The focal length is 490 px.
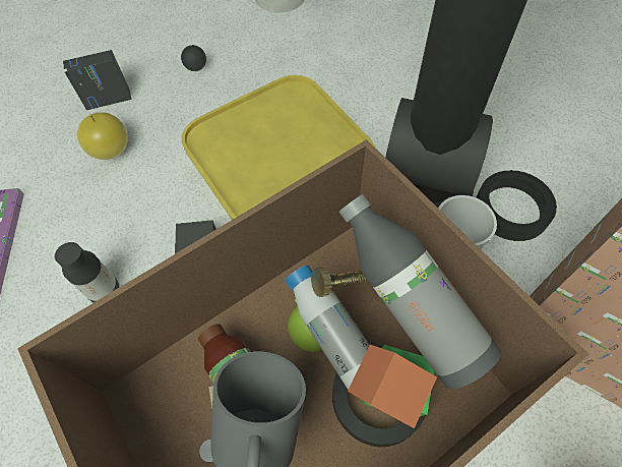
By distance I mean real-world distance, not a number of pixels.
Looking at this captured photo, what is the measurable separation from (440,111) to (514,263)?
0.25 metres

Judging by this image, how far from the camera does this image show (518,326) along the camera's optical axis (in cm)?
47.3

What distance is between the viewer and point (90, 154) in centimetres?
71.9

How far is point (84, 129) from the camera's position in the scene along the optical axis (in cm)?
70.3

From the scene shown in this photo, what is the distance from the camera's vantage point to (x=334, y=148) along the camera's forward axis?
751mm

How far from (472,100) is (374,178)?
5.22 inches

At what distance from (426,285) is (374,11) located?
66.4 cm

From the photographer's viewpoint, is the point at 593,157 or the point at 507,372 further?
the point at 593,157

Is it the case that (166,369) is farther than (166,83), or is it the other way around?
(166,83)

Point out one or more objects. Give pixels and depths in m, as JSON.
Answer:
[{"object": "bottle", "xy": [85, 272], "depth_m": 0.567}, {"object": "bolt", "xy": [326, 280], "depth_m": 0.467}]

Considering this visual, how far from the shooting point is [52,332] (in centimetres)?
43.7

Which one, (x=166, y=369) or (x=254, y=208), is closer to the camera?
(x=254, y=208)

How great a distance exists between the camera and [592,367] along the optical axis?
527 millimetres

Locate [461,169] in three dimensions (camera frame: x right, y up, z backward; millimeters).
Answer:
(176, 75, -569)

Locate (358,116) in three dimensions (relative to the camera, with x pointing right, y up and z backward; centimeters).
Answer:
(7.7, 18.9, -78.7)

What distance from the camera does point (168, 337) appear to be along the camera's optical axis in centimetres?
57.8

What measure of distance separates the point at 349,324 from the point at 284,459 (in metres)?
0.14

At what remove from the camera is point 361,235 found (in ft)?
1.53
